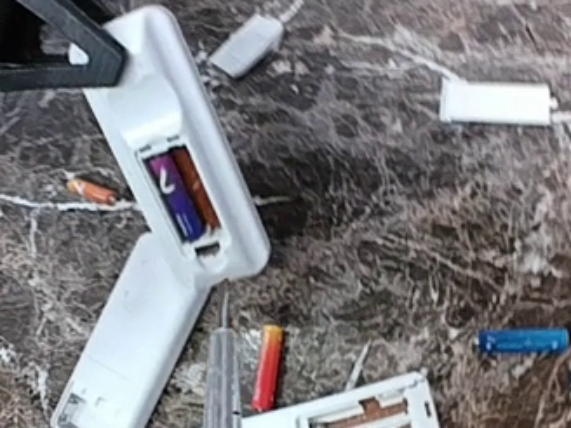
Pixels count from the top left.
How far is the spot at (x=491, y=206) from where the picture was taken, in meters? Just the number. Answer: 0.294
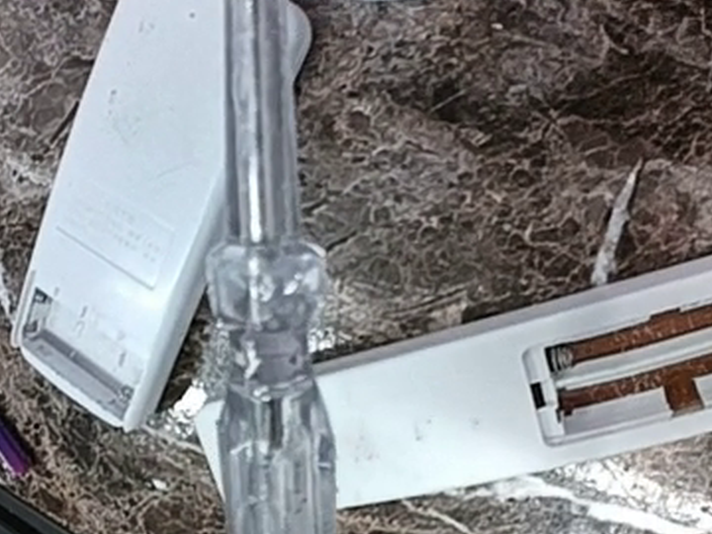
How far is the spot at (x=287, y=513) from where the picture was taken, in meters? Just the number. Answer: 0.077
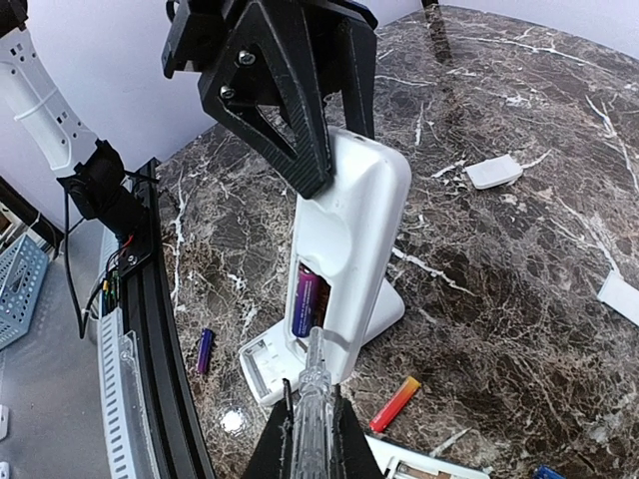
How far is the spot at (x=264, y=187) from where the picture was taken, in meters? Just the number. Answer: 0.411
